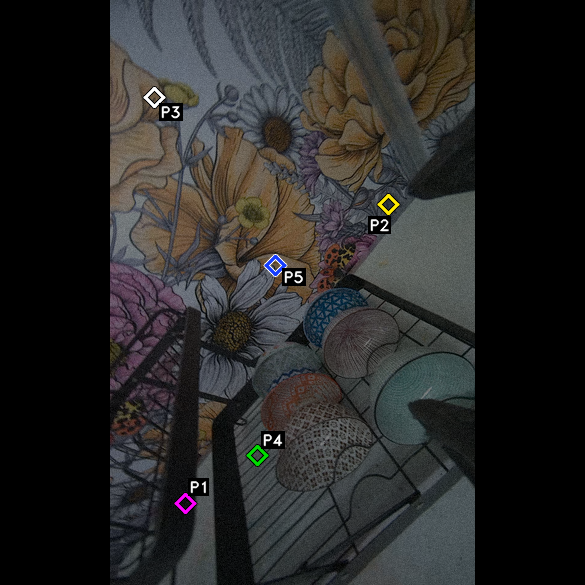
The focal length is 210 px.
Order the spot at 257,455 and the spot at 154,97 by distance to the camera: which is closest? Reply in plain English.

Between the spot at 257,455 and the spot at 154,97, the one more in the foreground is the spot at 154,97.

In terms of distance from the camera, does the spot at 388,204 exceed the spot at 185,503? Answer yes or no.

yes

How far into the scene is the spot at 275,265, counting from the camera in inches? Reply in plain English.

The distance from the camera to the spot at 275,265 is 17.6 inches.

